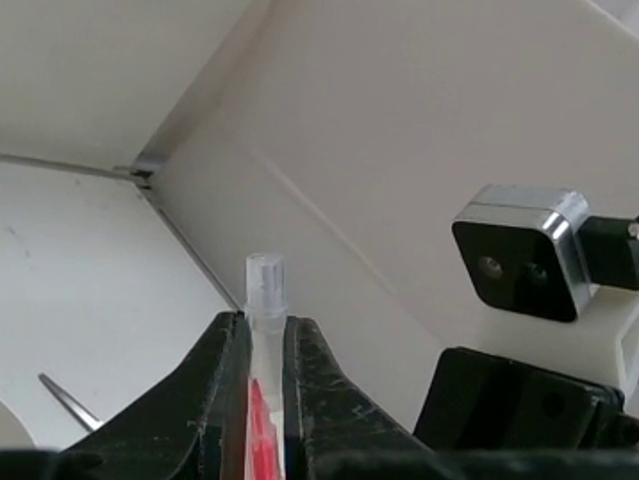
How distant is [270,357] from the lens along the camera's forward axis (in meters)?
0.140

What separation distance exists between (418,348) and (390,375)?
5.1 centimetres

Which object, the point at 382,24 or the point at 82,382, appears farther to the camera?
the point at 382,24

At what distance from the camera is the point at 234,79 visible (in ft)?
3.255

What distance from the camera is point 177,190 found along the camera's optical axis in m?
1.039

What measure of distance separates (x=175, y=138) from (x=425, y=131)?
0.384m

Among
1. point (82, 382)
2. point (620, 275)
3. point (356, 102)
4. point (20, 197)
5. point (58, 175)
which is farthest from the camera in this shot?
point (356, 102)

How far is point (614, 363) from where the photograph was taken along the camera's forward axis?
0.736 feet

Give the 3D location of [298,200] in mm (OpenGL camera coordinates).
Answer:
(-28, 52, -939)

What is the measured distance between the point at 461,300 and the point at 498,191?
23.65 inches

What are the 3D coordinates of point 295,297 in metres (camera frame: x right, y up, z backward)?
(-0.033, -0.077, -0.937)

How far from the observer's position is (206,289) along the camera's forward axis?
87.9 centimetres

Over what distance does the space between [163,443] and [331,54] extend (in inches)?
34.54

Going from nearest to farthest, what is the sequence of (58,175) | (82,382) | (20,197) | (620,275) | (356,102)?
(620,275) → (82,382) → (20,197) → (58,175) → (356,102)

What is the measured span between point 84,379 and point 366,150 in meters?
0.455

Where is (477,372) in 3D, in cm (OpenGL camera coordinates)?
(5.2, -4.3, -23.0)

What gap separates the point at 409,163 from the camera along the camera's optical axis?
2.830 ft

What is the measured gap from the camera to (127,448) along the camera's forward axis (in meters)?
0.077

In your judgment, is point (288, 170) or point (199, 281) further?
point (288, 170)

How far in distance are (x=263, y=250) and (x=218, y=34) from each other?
0.290 metres

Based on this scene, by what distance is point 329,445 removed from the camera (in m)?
0.080

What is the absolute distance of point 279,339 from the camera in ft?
0.465
